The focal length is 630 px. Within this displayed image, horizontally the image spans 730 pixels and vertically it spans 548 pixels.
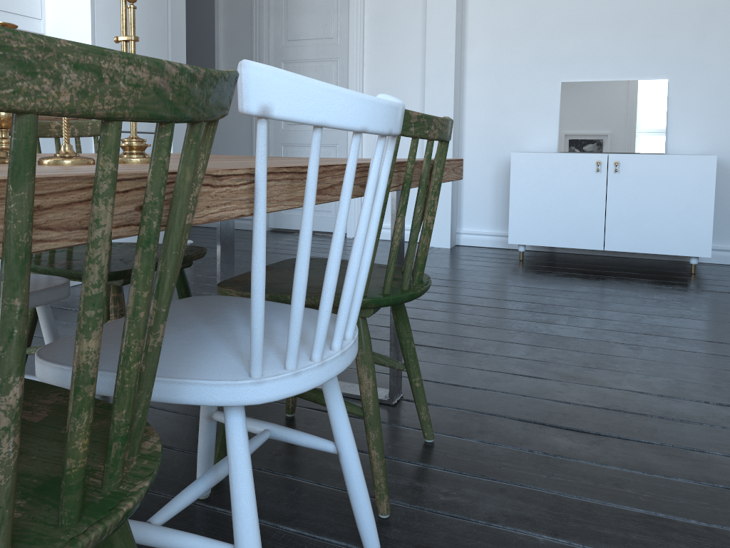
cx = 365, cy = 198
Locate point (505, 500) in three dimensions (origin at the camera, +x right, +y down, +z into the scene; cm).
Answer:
(30, 64, 134)

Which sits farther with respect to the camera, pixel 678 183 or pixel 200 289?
pixel 678 183

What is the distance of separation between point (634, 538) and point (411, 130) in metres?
0.90

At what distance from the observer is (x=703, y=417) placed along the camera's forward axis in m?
1.77

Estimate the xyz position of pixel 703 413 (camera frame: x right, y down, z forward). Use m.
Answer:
(0.97, 0.61, 1.80)

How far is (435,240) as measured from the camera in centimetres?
477

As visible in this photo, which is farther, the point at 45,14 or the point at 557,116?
the point at 557,116

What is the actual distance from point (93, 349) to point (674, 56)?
4.55m

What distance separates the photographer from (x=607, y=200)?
3.95 metres

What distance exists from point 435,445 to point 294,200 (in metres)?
0.96

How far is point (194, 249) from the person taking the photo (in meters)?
1.84

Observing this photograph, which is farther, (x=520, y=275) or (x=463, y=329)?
(x=520, y=275)

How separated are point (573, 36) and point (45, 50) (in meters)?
4.56

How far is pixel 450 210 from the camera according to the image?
471 cm

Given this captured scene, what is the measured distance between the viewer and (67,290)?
1.38 m

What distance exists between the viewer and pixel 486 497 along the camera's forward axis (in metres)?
1.35

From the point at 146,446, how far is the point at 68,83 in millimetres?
394

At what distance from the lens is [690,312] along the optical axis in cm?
294

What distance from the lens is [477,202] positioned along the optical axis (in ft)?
15.8

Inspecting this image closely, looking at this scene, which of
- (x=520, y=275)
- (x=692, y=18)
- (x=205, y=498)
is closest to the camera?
(x=205, y=498)

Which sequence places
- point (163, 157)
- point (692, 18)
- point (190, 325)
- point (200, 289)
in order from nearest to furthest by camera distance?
1. point (163, 157)
2. point (190, 325)
3. point (200, 289)
4. point (692, 18)

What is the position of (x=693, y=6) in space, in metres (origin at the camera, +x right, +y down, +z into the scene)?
(2.19, -1.29, 4.19)

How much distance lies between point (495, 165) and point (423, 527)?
3736mm
